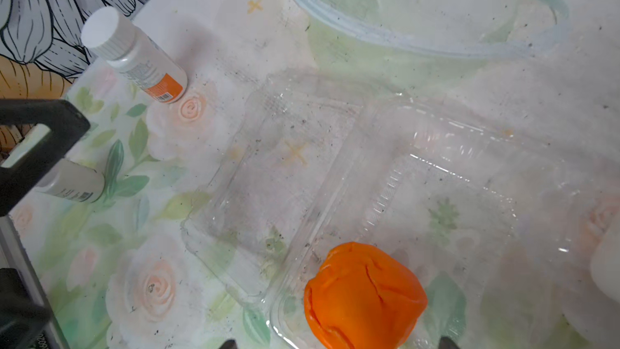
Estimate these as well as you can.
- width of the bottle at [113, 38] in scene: 4 cm
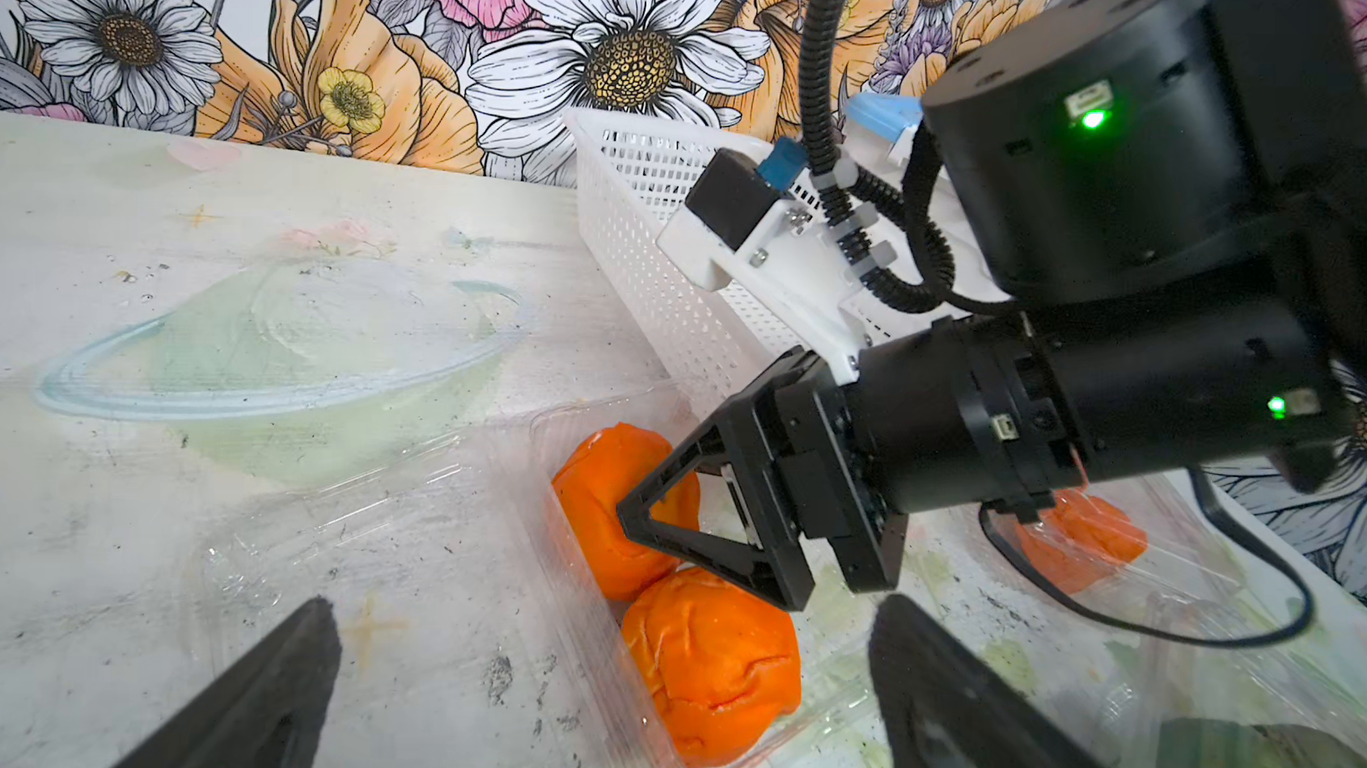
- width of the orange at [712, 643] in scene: 6 cm
